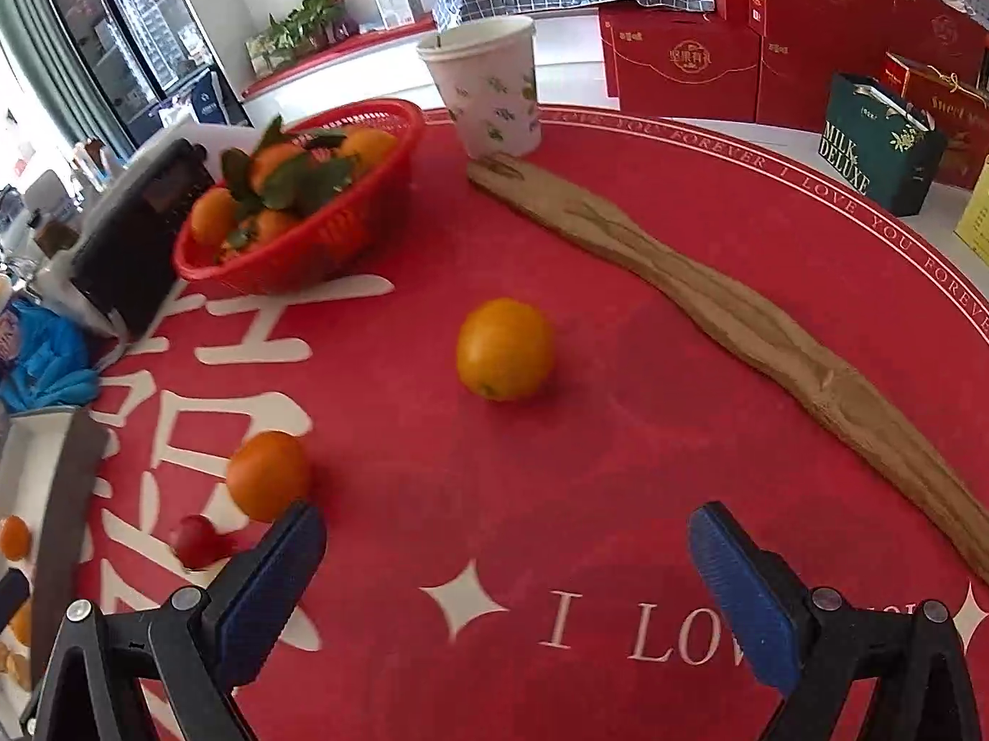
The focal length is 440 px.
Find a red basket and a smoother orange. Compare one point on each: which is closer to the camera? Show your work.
Red basket: pixel (372, 205), depth ≈ 19.7 cm
Smoother orange: pixel (503, 338), depth ≈ 14.1 cm
Compare the depths: 14.1 < 19.7
Answer: smoother orange
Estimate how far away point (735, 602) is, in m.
0.077
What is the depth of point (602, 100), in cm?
112.2
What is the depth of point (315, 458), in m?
0.167
